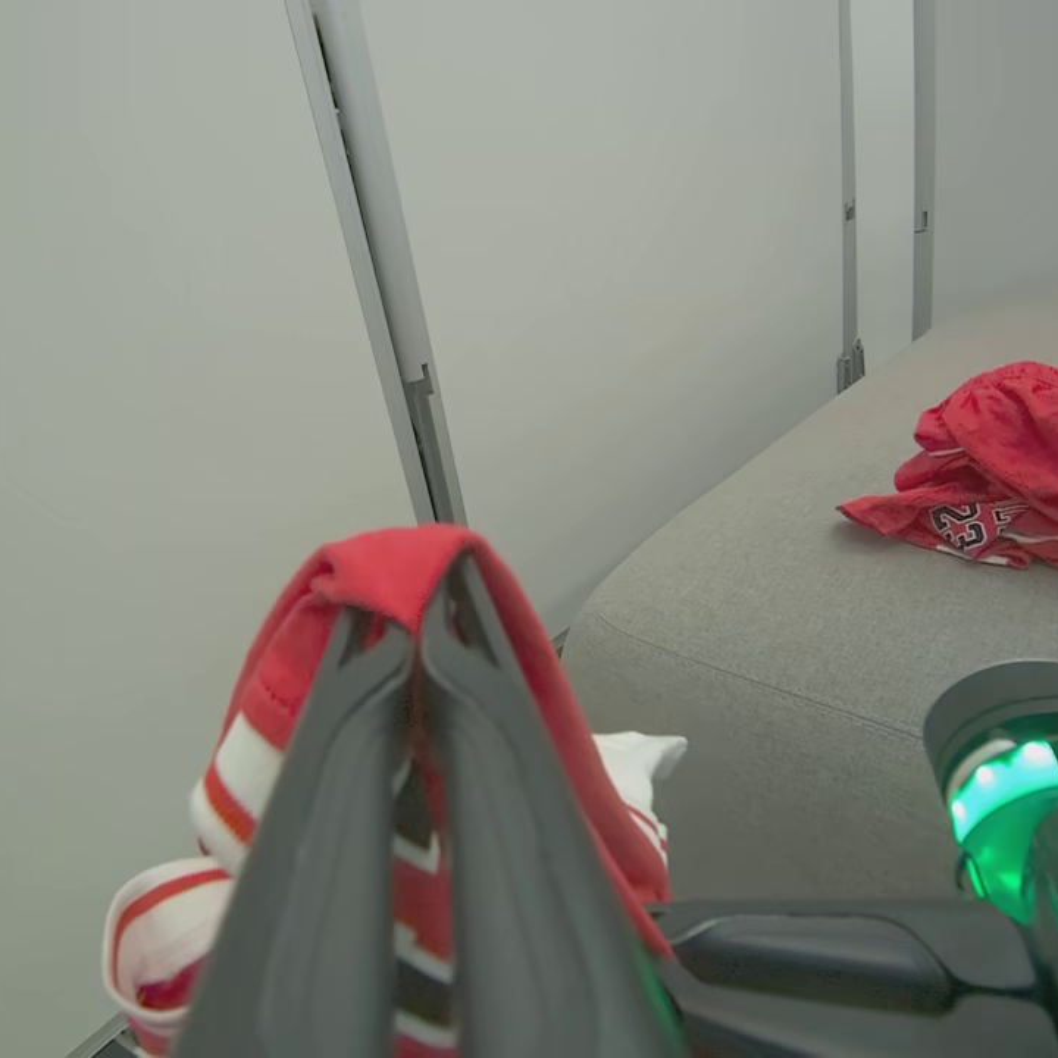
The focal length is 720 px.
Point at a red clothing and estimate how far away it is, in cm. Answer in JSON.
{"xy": [1045, 472], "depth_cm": 41.3}
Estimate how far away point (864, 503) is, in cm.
50.5
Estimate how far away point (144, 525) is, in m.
0.59
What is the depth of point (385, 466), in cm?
75.4
